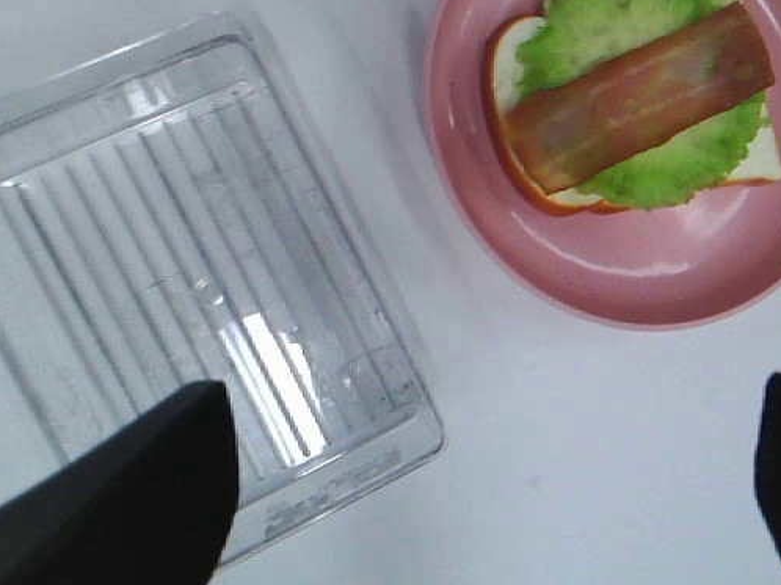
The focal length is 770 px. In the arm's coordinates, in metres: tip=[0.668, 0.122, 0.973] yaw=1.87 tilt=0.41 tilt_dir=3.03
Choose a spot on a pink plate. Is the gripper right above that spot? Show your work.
Pink plate: at (681, 265)
Spot straight below the gripper: (395, 298)
Gap right in the picture ≈ 0.139 m
Gap up in the picture ≈ 0.017 m
Picture right, in the arm's axes = (cos(yaw), sin(yaw)) = (cos(1.87), sin(1.87)) = (-0.295, 0.956)
Picture up, in the arm's axes = (-sin(yaw), cos(yaw)) = (-0.956, -0.295)
Move = gap right * picture right + gap up * picture up = 0.139 * (-0.295, 0.956) + 0.017 * (-0.956, -0.295) = (-0.057, 0.128) m
New position = tip + move = (0.668, 0.122) + (-0.057, 0.128) = (0.611, 0.250) m
Length of the move = sqrt((-0.057)^2 + 0.128^2) = 0.140 m
Lined up (within 0.02 m)? 0.140 >= 0.02, so no
